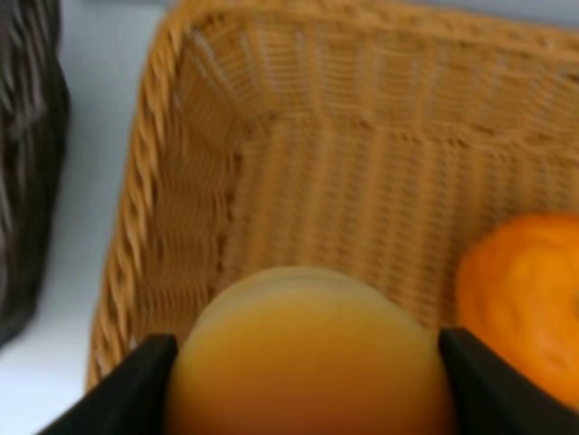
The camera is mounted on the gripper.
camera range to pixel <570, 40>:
21.2cm
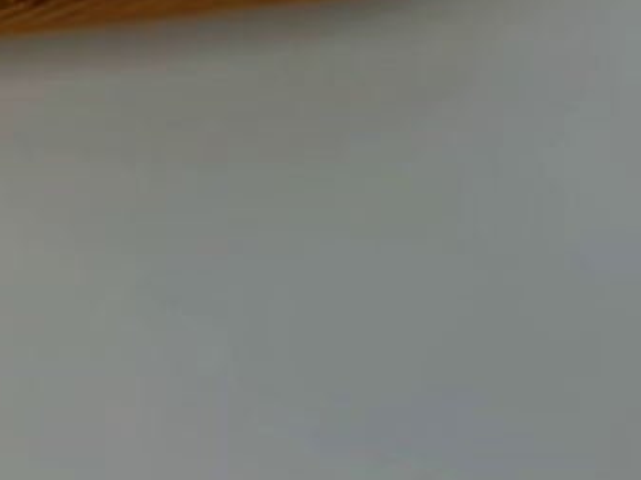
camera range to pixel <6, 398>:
40.3cm
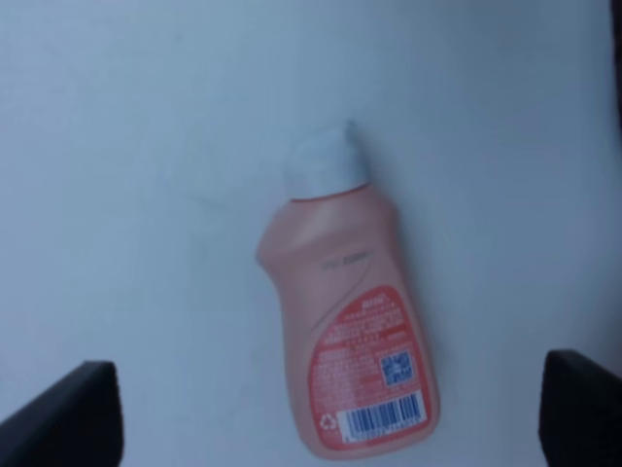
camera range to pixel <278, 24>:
19.8cm
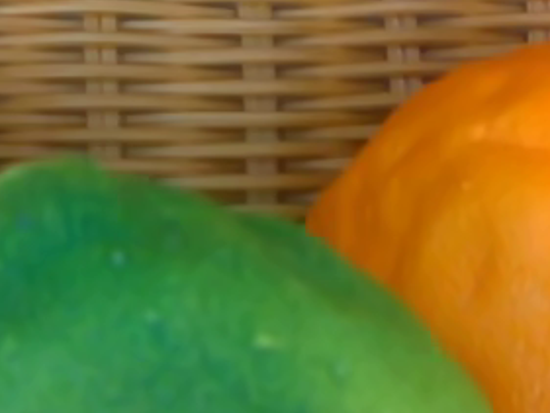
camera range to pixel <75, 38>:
18.8cm
